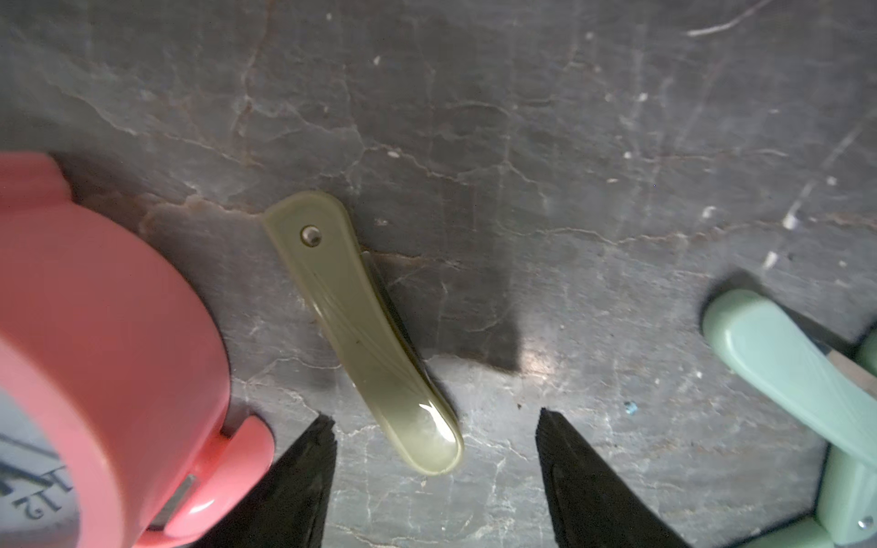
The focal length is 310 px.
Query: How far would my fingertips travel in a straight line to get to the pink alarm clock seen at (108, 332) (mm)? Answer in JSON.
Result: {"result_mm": 88}
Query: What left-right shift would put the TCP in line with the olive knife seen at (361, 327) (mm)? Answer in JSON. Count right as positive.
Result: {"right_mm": -23}
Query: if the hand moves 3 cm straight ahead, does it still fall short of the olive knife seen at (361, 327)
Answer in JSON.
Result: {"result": false}
